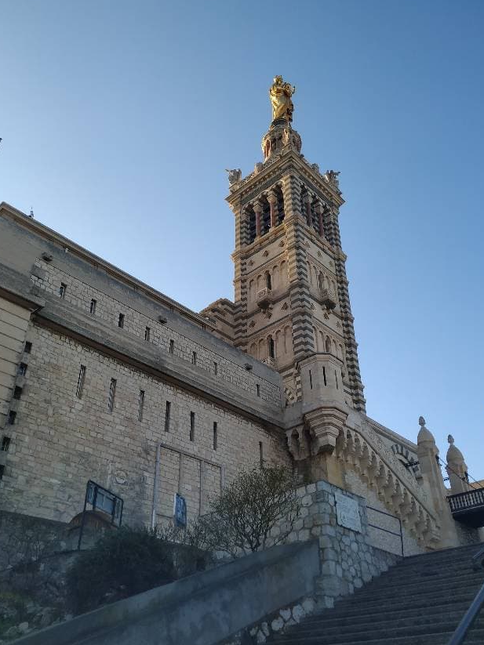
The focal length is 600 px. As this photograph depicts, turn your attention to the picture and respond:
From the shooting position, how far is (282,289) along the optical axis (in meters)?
32.4

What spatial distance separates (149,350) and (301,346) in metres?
11.5

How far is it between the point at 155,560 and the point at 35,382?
642 centimetres

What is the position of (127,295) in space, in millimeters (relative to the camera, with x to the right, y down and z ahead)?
(-3817, -914, 19929)

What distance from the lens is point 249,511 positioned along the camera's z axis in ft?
40.4

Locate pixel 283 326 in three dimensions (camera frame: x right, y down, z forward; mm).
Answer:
(2172, 206, 31125)

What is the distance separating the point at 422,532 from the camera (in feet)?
72.7

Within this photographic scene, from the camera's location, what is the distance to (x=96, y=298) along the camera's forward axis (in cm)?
1870

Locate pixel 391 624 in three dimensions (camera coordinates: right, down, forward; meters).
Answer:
(1.88, 3.79, 7.44)

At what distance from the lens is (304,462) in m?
22.6

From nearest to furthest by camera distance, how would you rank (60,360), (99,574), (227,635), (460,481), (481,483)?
(227,635) < (99,574) < (60,360) < (460,481) < (481,483)

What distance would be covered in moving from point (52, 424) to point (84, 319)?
3568 millimetres

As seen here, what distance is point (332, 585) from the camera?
9627mm

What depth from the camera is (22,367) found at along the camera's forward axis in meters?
15.2

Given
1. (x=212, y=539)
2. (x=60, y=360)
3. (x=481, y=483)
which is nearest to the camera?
(x=212, y=539)

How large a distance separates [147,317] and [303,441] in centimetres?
768

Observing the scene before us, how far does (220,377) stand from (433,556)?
37.4 ft

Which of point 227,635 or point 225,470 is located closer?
point 227,635

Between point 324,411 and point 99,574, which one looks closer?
point 99,574

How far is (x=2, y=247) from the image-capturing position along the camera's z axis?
16.2 m

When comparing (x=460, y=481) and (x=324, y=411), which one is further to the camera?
(x=460, y=481)

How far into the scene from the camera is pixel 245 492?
1296 centimetres

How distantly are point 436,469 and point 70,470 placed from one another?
53.0 ft
